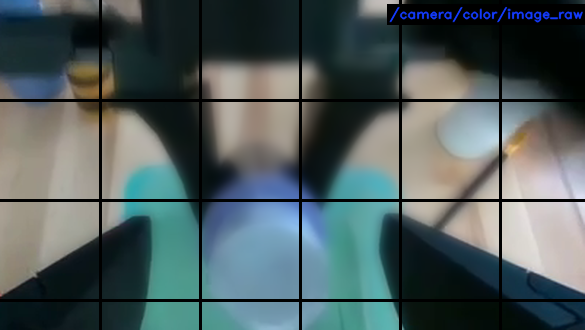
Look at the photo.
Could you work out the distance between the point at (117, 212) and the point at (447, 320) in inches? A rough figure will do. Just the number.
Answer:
12
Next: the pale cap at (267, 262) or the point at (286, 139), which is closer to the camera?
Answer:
pale cap at (267, 262)
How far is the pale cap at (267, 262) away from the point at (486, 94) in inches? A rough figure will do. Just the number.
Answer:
13
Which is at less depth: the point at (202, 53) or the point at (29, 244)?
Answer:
point at (202, 53)
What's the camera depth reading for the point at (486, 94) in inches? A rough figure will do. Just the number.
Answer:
15
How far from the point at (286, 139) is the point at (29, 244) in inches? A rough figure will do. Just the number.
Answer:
9
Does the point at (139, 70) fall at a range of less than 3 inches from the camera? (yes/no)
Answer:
no
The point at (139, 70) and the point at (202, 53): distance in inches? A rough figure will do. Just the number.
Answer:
2
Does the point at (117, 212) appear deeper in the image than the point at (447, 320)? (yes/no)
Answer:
yes
